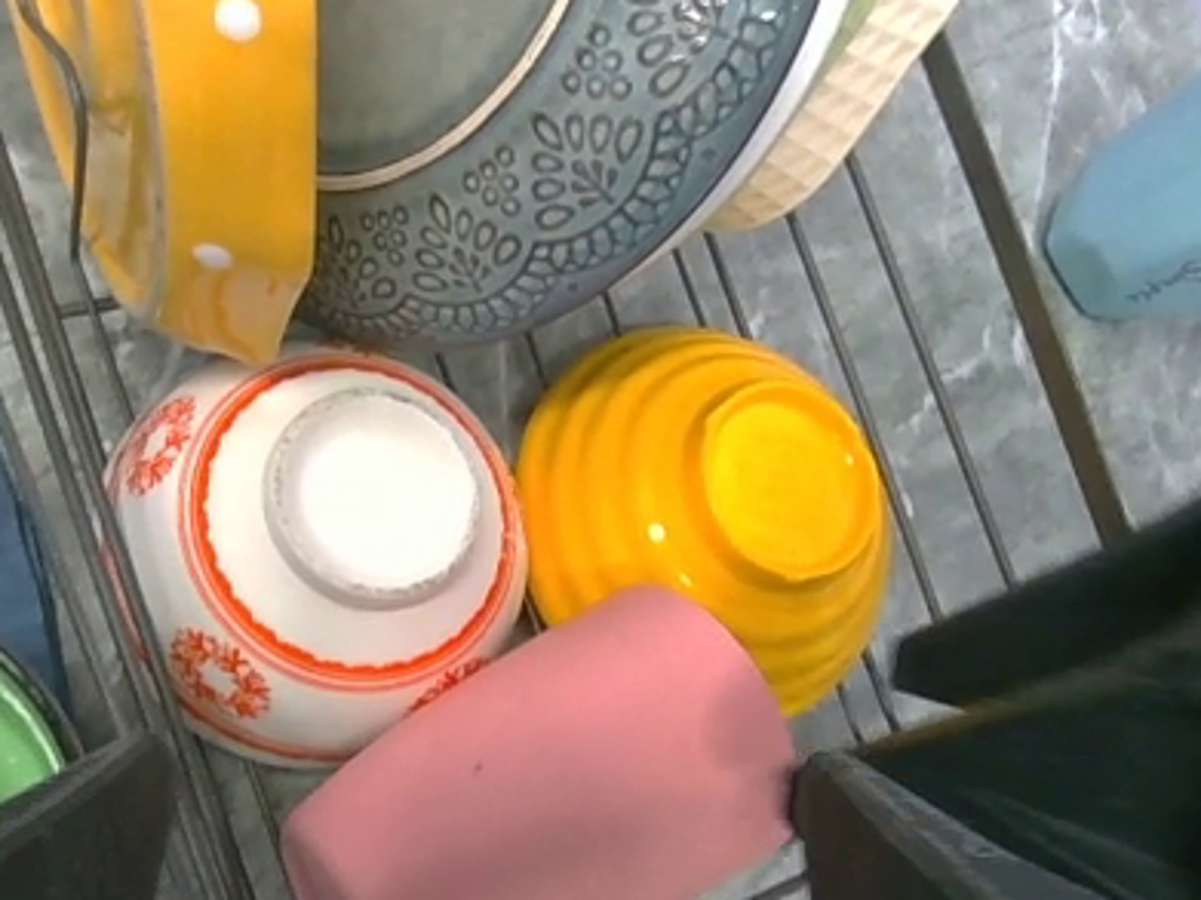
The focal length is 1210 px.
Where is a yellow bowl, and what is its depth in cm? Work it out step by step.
Position in the image: (695, 468)
Endpoints: (527, 436), (886, 572)
Size in pixels = sqrt((886 - 527)^2 + (572 - 436)^2) = 384 px
Actual size: about 11.2 cm
Depth = focal length * actual size / size in pixels = 1210 * 11.2 / 384 = 35.3 cm
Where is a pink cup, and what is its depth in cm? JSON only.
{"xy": [572, 794], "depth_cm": 25.0}
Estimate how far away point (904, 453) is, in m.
0.437
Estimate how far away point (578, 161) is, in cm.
24.7
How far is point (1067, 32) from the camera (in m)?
0.510
